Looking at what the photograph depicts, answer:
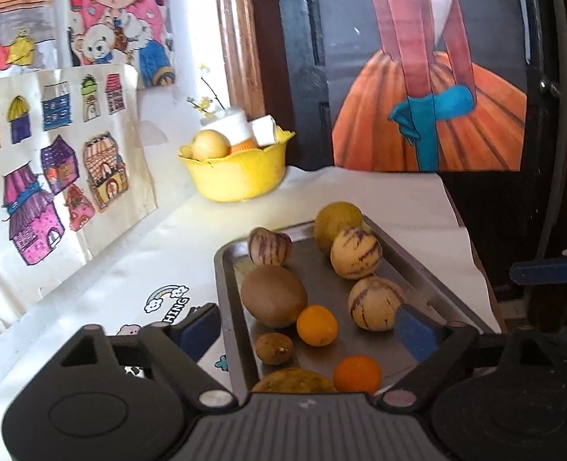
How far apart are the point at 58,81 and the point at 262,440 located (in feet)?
1.435

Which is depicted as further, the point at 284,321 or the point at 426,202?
the point at 426,202

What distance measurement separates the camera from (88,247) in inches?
14.66

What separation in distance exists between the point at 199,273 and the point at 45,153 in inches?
9.92

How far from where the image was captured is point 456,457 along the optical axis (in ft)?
0.116

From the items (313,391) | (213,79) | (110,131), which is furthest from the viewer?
(213,79)

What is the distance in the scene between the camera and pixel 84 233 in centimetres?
36.5

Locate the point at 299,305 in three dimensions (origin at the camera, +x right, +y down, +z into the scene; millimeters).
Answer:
(13, 64, 260)

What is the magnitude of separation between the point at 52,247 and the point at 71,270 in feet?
0.137

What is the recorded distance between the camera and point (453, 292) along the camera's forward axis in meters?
0.272

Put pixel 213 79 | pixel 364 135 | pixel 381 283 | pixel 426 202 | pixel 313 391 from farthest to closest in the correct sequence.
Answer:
1. pixel 364 135
2. pixel 213 79
3. pixel 426 202
4. pixel 381 283
5. pixel 313 391

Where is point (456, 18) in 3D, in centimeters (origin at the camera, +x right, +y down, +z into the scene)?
(44.3, -56.4, 59.1)

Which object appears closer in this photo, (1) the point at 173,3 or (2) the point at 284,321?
(2) the point at 284,321

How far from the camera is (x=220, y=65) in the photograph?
58.4 centimetres

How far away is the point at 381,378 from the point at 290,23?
81.5cm

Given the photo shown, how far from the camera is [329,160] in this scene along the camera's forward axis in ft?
2.849

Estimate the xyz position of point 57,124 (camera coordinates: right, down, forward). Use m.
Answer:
(-0.290, -0.132, 0.305)

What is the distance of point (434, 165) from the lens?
0.809m

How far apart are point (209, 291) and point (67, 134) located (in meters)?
0.279

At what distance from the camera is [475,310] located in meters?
0.245

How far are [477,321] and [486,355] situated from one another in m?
0.177

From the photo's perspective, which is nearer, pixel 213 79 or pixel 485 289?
pixel 485 289

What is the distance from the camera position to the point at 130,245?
452 mm
